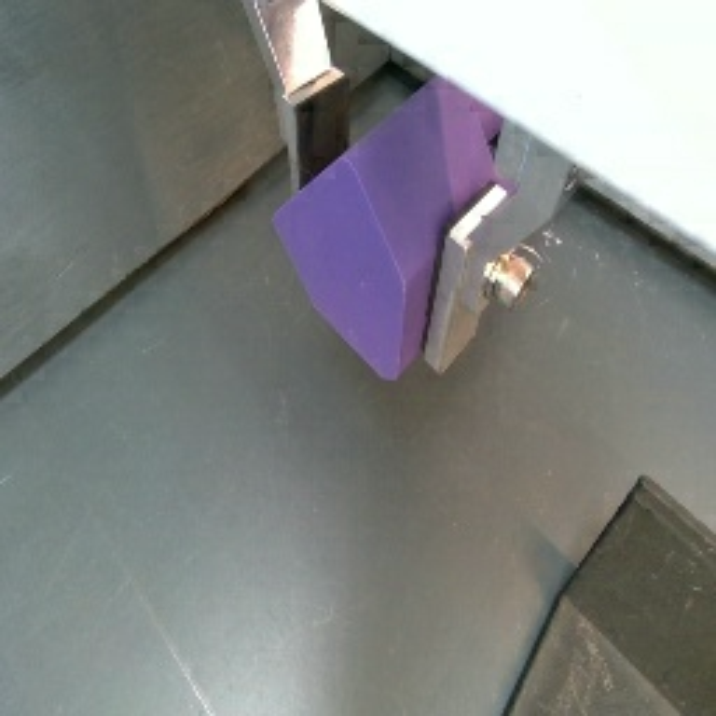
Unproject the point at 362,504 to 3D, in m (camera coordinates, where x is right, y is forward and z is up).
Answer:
(0.005, 0.171, -0.042)

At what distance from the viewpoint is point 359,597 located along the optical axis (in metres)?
0.157

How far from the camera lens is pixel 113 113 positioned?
199mm

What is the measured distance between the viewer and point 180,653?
0.149 meters

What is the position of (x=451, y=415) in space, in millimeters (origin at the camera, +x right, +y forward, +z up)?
(44, 187, -17)

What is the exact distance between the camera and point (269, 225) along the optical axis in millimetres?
234

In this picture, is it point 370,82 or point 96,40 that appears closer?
point 96,40

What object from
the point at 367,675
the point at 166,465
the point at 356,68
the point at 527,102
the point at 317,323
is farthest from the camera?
the point at 356,68

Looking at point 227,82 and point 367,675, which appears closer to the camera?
point 367,675

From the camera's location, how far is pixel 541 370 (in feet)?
0.646

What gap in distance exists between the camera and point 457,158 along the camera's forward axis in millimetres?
126

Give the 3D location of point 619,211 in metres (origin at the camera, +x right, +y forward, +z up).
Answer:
(0.142, 0.229, 0.059)

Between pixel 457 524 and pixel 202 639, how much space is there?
0.097 metres

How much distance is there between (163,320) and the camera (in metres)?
0.208

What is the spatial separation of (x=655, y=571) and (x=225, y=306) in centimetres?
18.7

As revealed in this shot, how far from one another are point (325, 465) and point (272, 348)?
1.98 inches

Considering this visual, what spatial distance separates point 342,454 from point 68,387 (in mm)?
124

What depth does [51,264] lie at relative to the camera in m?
0.191

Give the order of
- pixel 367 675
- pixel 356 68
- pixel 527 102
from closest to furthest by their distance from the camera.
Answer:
pixel 527 102 < pixel 367 675 < pixel 356 68

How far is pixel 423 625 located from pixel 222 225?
17.5 cm

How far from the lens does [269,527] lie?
168 mm

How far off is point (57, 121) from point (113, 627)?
15.9 cm

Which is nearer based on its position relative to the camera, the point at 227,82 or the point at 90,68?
the point at 90,68
